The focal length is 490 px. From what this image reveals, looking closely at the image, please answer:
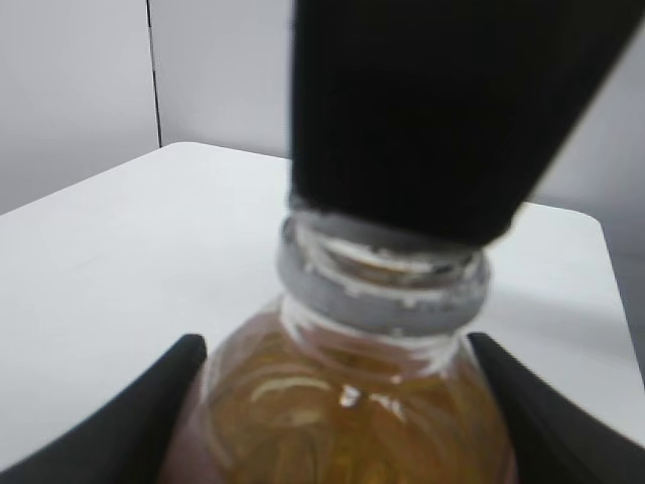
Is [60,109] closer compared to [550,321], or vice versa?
[550,321]

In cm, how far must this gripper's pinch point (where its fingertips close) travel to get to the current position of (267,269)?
25.5

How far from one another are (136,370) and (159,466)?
0.196 metres

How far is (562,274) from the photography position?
0.390 metres

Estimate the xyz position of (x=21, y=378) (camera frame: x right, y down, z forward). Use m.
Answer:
(-0.155, 0.079, 0.257)

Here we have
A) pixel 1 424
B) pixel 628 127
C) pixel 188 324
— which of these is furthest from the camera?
pixel 628 127

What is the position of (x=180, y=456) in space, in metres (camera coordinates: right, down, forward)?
(-0.027, 0.044, 0.096)

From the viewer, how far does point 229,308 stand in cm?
32.4

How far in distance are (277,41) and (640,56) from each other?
1.188 ft

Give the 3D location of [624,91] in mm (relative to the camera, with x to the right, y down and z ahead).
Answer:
(278, -124, 462)

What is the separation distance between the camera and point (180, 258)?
1.228 ft

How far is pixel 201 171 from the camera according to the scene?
1.751 ft

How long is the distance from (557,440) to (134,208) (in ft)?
1.395

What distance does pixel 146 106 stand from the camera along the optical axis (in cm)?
63.8

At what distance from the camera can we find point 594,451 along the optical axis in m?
0.072

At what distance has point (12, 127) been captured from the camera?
487 millimetres

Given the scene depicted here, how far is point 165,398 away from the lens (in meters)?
0.092

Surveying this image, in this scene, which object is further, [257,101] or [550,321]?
[257,101]

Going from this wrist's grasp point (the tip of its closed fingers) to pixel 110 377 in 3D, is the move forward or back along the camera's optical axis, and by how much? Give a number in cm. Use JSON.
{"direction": "forward", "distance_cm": 14.3}

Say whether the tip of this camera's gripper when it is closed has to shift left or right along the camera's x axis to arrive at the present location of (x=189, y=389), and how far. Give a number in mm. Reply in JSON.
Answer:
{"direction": "left", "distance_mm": 30}

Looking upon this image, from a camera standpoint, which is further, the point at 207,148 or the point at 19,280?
the point at 207,148

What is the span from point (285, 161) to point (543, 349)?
0.361 metres

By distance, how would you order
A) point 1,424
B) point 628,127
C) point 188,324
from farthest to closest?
point 628,127 → point 188,324 → point 1,424

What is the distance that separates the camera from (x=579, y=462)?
2.73 inches

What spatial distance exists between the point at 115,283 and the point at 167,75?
386 mm

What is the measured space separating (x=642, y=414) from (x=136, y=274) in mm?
319

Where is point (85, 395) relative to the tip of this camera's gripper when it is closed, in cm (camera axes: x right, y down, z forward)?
(-12.2, 5.0, 13.1)
